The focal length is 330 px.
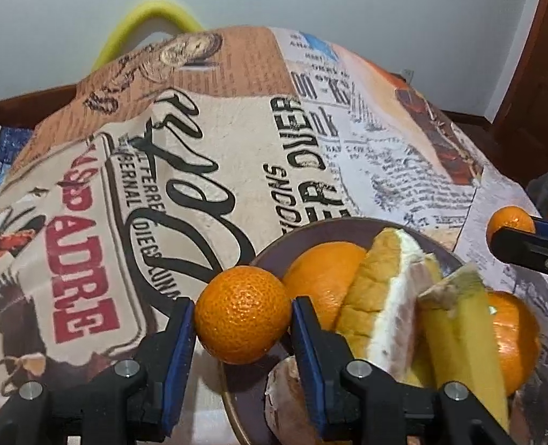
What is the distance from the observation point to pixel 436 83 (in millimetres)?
1657

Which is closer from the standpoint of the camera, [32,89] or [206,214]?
[206,214]

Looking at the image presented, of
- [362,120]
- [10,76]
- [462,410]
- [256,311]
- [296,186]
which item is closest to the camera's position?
[462,410]

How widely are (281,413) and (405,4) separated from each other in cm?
170.7

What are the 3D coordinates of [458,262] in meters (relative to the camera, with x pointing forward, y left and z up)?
(0.222, -0.140, -0.030)

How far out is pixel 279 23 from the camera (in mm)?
1205

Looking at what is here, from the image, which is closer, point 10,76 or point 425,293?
point 425,293

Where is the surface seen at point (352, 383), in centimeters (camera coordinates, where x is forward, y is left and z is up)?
(7.4, -2.0, -4.0)

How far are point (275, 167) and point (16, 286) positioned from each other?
0.241m

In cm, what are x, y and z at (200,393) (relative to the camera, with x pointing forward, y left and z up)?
(14.7, 3.5, -8.6)

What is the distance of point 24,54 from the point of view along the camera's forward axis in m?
0.909

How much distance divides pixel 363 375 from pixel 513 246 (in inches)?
5.05

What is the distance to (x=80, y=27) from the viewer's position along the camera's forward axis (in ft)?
3.083

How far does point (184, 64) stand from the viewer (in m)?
0.385

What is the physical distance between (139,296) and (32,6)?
1.331 meters

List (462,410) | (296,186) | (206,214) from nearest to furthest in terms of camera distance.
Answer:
(462,410), (206,214), (296,186)

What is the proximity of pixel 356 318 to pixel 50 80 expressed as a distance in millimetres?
1459

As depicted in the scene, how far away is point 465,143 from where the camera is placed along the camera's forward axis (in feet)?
1.575

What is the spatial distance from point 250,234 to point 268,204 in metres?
0.037

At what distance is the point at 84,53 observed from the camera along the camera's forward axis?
102.9 cm

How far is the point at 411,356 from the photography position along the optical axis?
13.5cm

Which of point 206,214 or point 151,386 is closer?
point 151,386

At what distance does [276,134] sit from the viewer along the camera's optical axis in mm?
343
